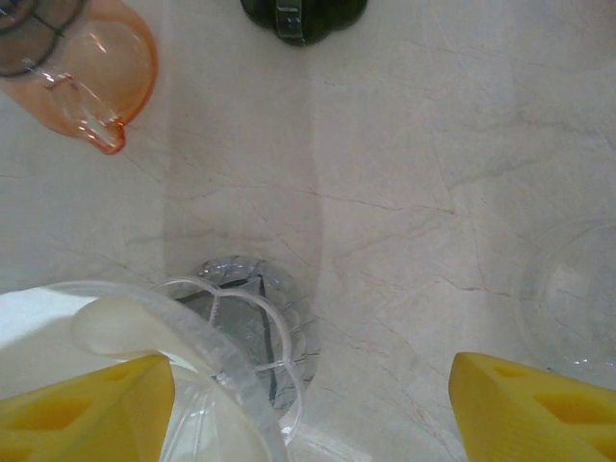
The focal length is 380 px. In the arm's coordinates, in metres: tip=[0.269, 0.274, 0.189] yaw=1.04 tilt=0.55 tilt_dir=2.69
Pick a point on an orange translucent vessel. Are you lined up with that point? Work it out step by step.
Orange translucent vessel: at (103, 71)
Going straight down, the gripper lands at: (320, 305)
Gap right in the image ≈ -0.157 m
Gap up in the image ≈ 0.173 m
Image right, in the arm's axes = (cos(yaw), sin(yaw)) = (cos(1.04), sin(1.04)) = (0.506, 0.862)
Image up, in the arm's axes = (-sin(yaw), cos(yaw)) = (-0.862, 0.506)
Move = gap right · image right + gap up · image up = -0.157 · (0.506, 0.862) + 0.173 · (-0.862, 0.506) = (-0.229, -0.048) m
New position = tip + move = (0.269, 0.274) + (-0.229, -0.048) = (0.040, 0.226) m
Distance to move = √((-0.229)² + (-0.048)²) = 0.234 m
Lined up (within 0.02 m)? 0.234 ≥ 0.02, so no
